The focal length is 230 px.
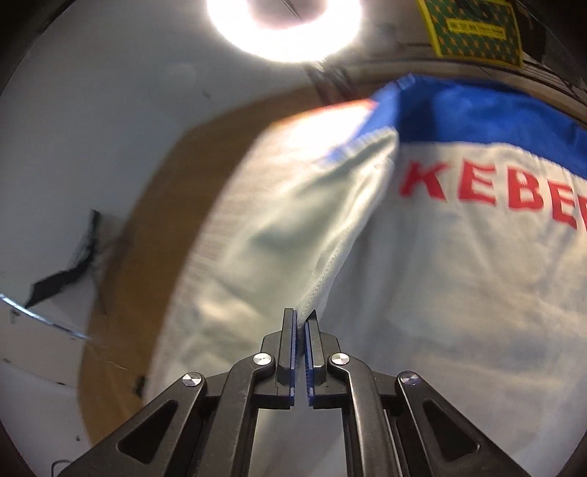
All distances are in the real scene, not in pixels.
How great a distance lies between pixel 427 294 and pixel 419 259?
0.027m

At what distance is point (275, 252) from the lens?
21.0 centimetres

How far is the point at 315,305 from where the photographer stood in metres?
0.118

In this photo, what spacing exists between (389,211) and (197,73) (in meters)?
1.970

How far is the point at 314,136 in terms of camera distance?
324mm

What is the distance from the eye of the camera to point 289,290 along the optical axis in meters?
0.196

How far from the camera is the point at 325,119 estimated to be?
1.093 feet

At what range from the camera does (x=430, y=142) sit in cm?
17.8

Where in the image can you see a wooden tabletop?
(154, 239)

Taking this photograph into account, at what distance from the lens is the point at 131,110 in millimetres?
1451

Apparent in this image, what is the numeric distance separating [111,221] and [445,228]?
2346 mm

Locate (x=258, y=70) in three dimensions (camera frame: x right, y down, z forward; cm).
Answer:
(-23.9, -128.6, 118.1)

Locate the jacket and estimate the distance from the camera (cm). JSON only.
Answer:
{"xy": [421, 286], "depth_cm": 14.4}

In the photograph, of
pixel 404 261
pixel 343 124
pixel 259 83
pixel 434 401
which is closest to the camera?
pixel 434 401

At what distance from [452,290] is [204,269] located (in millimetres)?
309

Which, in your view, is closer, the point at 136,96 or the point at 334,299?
the point at 334,299

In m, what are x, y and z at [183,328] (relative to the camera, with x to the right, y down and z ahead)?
(-0.159, 0.108, 0.289)

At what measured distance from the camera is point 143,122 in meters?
1.604

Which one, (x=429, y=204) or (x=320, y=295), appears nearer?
(x=320, y=295)
